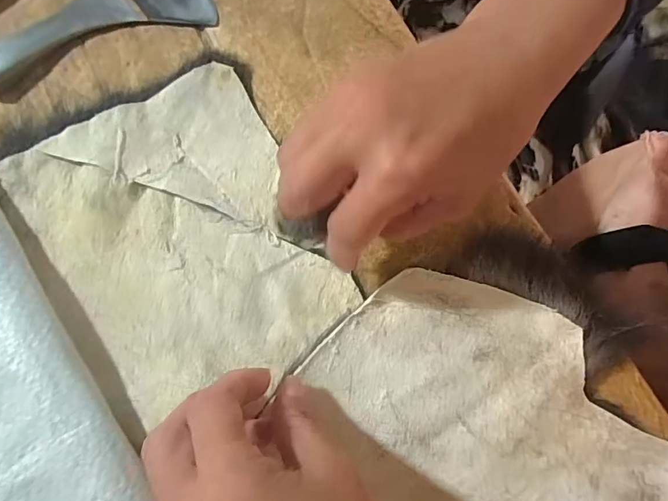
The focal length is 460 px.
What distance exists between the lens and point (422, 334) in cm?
23.3

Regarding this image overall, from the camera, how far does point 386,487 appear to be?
21.5 centimetres

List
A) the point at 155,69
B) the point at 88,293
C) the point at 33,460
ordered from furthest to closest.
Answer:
the point at 155,69 → the point at 88,293 → the point at 33,460

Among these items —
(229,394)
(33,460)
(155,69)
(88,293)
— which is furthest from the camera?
(155,69)

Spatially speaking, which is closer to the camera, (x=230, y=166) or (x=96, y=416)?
(x=96, y=416)

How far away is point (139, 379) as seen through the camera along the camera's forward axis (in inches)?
8.95

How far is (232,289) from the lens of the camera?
24.1 cm

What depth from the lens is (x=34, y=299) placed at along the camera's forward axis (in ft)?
0.730

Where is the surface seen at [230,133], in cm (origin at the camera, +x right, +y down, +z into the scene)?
(-5.8, -6.6, 26.6)

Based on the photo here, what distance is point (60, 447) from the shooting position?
0.661 ft

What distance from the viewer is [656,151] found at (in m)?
0.346

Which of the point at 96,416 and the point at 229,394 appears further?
the point at 96,416

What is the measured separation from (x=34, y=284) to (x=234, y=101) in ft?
0.459

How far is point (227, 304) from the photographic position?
0.239 meters

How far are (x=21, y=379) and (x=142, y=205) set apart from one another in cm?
9.8

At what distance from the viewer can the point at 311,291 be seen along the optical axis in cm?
24.3

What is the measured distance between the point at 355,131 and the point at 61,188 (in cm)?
18.0

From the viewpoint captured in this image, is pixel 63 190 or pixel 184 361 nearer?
pixel 184 361

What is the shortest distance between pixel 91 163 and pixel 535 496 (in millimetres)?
279

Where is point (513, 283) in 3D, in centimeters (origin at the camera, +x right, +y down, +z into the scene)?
(9.1, 1.7, 22.7)

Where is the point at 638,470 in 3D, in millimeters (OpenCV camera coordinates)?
(150, 108, 215)

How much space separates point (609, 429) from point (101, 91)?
328 millimetres

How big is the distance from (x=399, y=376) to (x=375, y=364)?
0.013m
